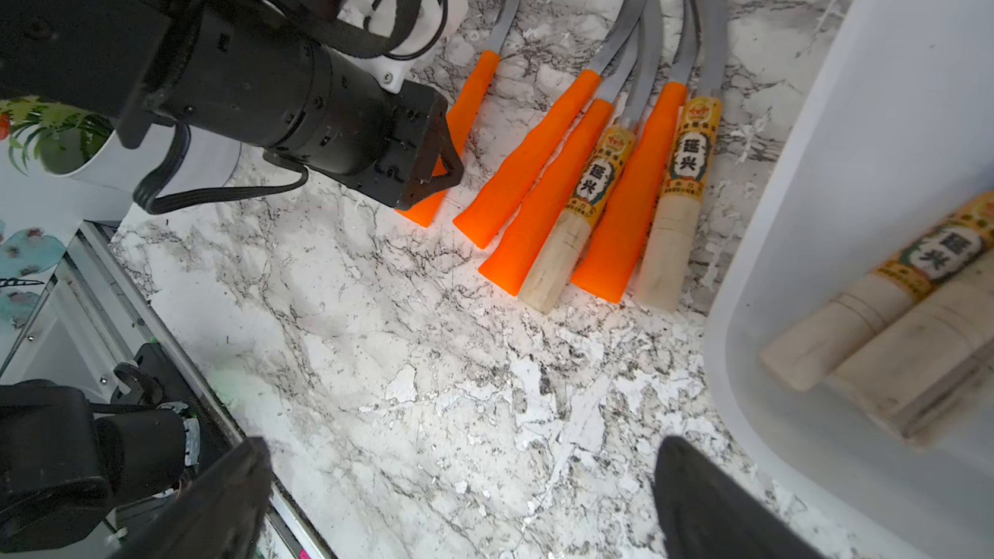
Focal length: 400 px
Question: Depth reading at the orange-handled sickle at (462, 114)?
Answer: 31.4cm

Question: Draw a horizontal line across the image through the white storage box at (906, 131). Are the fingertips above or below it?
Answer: below

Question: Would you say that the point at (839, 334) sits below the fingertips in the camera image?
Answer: no

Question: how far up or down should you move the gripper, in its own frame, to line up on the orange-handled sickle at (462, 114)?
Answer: 2.6cm up

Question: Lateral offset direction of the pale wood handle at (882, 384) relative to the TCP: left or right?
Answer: right

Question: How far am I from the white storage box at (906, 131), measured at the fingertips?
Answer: 30.4cm

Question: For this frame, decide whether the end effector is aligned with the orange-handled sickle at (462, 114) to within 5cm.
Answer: yes

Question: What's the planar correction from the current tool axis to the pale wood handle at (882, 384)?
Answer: 19.5cm right; 5.0cm down

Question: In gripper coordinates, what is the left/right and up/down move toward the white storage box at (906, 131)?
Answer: 25.4cm right; 3.6cm up

